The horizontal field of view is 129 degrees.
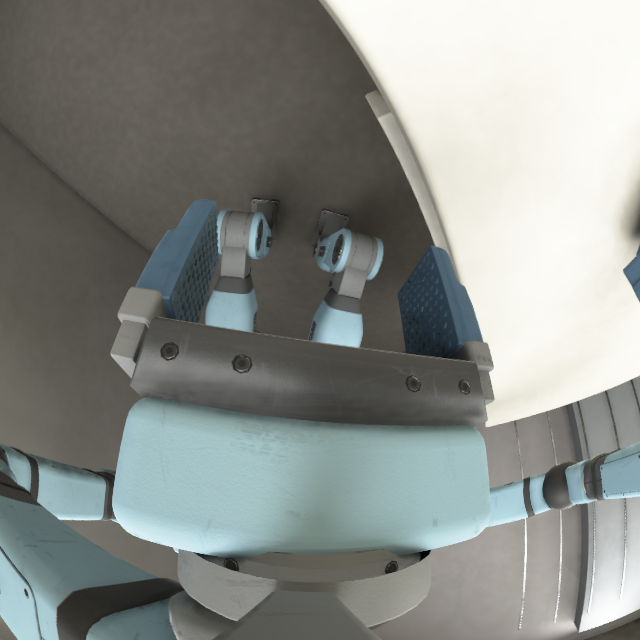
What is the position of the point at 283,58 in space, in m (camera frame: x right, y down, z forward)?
(-0.119, -0.854, 0.642)

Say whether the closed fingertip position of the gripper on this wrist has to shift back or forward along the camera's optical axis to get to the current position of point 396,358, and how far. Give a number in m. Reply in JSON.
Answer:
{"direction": "back", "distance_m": 0.054}

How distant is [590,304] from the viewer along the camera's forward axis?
0.32 metres

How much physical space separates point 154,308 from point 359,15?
0.654 ft

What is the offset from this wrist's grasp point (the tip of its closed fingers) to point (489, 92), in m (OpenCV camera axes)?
(0.122, -0.131, 0.003)

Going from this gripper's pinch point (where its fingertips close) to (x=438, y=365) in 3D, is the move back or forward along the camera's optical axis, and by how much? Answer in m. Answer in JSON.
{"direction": "back", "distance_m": 0.053}

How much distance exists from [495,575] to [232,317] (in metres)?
2.09

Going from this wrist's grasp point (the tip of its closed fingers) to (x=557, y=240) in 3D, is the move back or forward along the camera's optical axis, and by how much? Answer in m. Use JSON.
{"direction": "forward", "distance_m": 0.103}

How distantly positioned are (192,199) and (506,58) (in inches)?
51.03

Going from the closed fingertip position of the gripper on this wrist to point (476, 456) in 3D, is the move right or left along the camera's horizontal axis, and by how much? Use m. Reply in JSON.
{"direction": "right", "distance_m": 0.041}

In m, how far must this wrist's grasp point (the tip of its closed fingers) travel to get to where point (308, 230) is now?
1.22

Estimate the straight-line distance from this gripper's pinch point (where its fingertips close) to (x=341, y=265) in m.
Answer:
0.65

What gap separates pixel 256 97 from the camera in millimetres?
761

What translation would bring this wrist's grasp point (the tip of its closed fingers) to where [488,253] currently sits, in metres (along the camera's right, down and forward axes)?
(0.182, -0.040, 0.135)

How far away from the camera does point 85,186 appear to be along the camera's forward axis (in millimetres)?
973

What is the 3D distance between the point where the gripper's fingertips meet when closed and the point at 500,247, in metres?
0.23

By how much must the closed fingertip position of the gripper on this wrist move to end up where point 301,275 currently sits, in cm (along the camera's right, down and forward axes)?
(-10.2, -21.3, 141.9)

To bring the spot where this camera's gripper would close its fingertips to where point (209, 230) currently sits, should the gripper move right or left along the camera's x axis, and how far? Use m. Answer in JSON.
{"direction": "left", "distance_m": 0.044}

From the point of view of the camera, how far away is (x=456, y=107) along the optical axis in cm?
14.7

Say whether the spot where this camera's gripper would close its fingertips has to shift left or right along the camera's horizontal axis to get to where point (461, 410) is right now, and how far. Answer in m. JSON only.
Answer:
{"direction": "right", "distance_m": 0.039}
